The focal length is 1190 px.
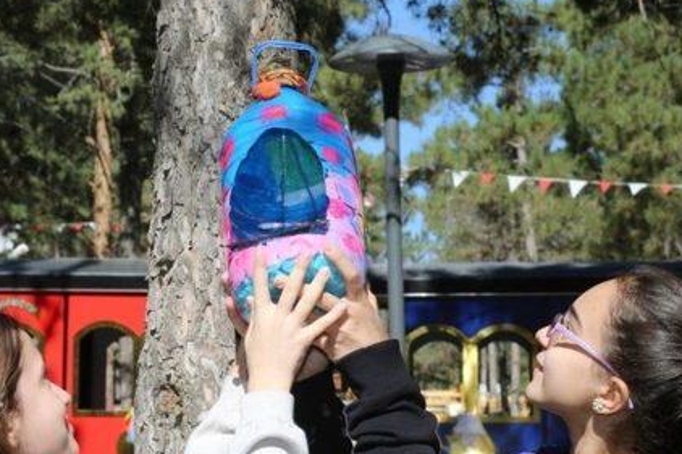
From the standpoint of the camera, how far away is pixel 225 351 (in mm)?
3370

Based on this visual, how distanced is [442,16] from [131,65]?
22.1 ft

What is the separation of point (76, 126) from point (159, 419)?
21.1 m

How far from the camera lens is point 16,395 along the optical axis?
1.66 meters

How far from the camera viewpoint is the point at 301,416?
5.80 ft

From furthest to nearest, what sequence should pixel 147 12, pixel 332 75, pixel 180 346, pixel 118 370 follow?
pixel 332 75 > pixel 118 370 > pixel 147 12 > pixel 180 346

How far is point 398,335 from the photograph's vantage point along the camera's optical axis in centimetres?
691

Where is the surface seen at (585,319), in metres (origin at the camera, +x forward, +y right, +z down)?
(1.73, 0.35, 0.13)

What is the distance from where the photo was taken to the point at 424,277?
12.7 metres

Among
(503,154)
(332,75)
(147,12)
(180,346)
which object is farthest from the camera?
(503,154)

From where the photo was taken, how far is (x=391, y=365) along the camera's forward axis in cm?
159

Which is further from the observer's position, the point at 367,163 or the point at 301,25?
the point at 367,163

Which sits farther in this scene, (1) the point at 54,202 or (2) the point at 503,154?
(2) the point at 503,154

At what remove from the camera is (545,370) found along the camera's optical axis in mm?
1755

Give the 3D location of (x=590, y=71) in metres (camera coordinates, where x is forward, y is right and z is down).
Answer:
(28.58, 5.86, -3.64)

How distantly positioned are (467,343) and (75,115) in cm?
1325

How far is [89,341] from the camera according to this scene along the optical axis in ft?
43.6

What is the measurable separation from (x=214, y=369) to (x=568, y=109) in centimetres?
2705

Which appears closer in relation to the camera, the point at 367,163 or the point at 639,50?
the point at 639,50

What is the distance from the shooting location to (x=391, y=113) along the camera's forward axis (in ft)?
24.1

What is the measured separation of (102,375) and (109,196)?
7.68 m

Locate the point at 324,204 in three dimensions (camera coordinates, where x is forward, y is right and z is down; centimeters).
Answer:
(175, -3, -3)

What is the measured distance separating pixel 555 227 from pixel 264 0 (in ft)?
99.7
